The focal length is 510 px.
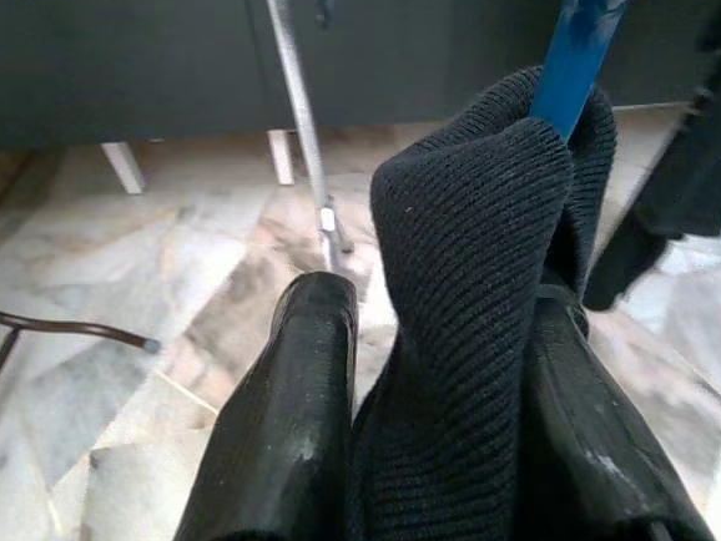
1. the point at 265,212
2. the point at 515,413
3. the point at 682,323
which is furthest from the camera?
the point at 265,212

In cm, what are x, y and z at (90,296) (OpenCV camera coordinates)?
(-56.0, 5.3, 106.5)

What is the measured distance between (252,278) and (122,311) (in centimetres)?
26.3

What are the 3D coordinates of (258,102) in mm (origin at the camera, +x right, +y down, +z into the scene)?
(-204, -337, 1017)

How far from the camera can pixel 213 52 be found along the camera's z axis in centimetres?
92.8

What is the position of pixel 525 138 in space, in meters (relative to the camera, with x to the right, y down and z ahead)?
(0.022, -0.018, 0.067)

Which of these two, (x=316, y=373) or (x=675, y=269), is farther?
(x=675, y=269)

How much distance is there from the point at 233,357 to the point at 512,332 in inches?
36.75

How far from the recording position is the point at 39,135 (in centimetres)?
103.6

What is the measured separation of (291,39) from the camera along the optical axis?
1.860 feet

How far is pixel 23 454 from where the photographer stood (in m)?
0.855

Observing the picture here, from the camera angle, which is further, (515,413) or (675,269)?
(675,269)

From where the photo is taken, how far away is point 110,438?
2.824 ft

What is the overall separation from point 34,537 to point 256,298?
0.510 meters

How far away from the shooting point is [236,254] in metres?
1.113

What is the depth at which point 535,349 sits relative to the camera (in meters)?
0.064

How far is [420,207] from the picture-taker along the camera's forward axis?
0.224 feet

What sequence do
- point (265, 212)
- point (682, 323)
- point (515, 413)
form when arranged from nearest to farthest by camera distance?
1. point (515, 413)
2. point (682, 323)
3. point (265, 212)

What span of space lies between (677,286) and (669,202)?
50.4cm

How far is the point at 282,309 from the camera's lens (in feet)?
0.279

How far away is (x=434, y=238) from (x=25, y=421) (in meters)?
1.048

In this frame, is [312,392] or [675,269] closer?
[312,392]
